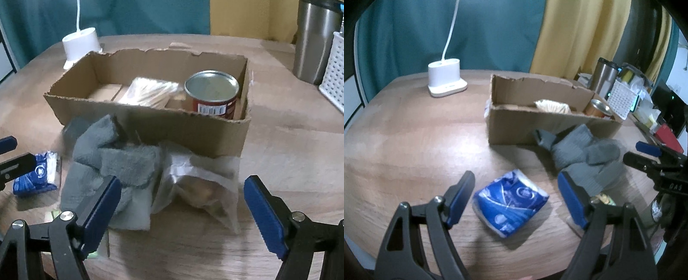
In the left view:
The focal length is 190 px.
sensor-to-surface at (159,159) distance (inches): 6.5
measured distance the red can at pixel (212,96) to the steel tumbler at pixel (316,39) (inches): 9.5
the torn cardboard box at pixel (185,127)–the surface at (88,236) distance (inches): 5.0
